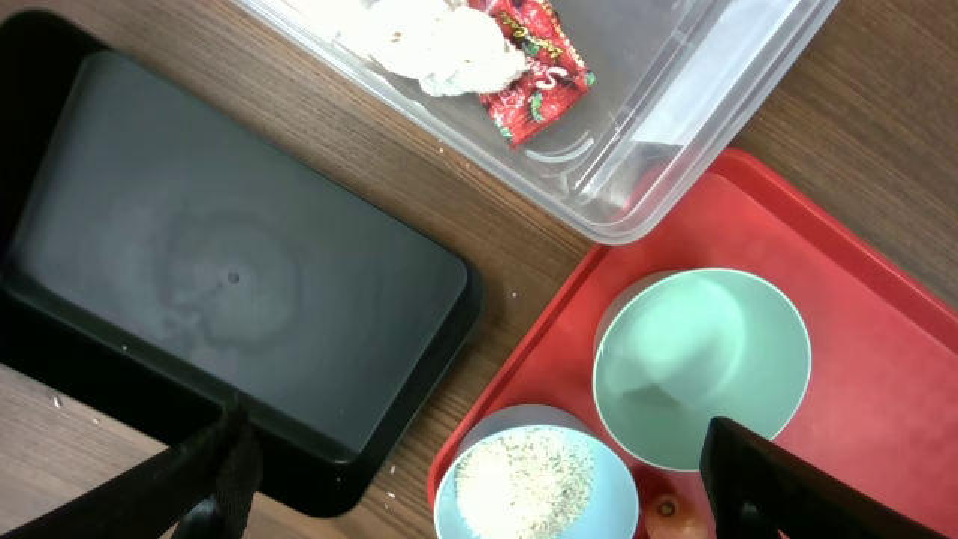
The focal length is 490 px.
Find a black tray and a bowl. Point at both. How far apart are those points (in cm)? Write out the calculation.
Black tray: at (211, 279), depth ≈ 29.6 cm
Bowl: at (704, 346), depth ≈ 30.9 cm
Offset in the image plane ≈ 31.1 cm
Depth offset = 30.9 - 29.6 = 1.3 cm
Straight-line distance = sqrt(offset in the image plane^2 + depth offset^2) = sqrt(31.1^2 + 1.3^2) = 31.1 cm
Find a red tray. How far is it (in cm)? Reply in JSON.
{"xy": [873, 428], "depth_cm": 32.6}
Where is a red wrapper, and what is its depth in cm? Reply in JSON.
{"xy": [547, 90], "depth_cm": 25.3}
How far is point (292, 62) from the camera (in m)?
0.271
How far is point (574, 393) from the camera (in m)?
0.317
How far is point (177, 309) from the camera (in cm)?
30.0
